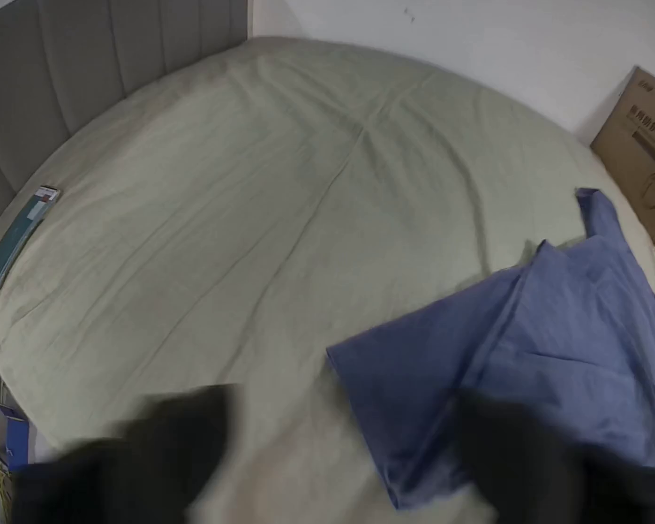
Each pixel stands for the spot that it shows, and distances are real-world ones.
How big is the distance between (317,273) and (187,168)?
201 mm

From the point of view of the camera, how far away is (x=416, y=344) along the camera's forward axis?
0.171m

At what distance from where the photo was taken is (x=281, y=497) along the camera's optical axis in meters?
0.116

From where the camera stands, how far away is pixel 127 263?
19.4cm

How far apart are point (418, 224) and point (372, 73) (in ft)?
1.622

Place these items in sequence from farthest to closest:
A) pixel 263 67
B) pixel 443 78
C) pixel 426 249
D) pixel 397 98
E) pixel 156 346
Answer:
pixel 443 78, pixel 263 67, pixel 397 98, pixel 426 249, pixel 156 346

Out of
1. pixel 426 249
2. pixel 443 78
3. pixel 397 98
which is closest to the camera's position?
pixel 426 249

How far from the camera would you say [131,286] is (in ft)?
0.598

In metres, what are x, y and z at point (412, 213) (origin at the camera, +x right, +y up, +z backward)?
(0.085, 0.050, -0.256)

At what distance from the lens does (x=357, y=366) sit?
16.5 centimetres

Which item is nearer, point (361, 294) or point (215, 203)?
point (361, 294)

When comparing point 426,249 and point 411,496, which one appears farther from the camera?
point 426,249

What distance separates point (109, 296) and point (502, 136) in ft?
2.160

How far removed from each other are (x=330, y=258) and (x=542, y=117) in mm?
1032

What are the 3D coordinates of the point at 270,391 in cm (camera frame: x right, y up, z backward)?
(-3.7, -8.2, -15.4)

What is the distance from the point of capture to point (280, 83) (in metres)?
0.429

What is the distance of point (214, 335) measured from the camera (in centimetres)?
17.1

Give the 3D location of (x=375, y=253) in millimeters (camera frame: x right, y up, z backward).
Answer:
(40, 8, -223)

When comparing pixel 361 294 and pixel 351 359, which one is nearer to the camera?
pixel 351 359

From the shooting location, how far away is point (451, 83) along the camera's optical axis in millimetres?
601

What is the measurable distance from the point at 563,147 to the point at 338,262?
0.821m

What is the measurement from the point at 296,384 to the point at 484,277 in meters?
0.190

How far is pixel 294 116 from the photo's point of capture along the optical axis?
34.9cm
